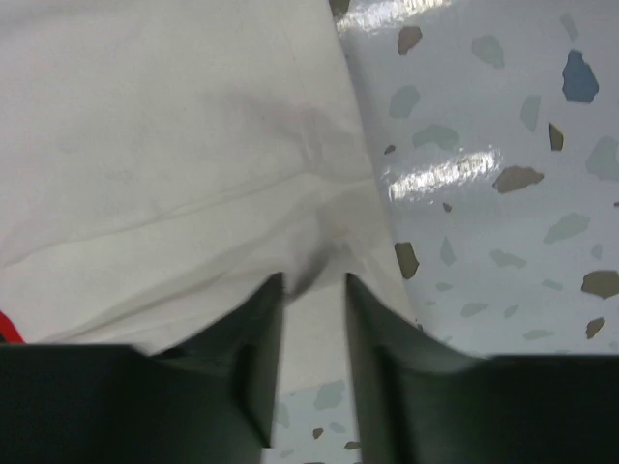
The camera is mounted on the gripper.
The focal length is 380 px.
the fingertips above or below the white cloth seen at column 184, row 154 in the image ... below
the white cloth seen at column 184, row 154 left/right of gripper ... left
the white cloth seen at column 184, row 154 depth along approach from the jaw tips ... 2.2 inches
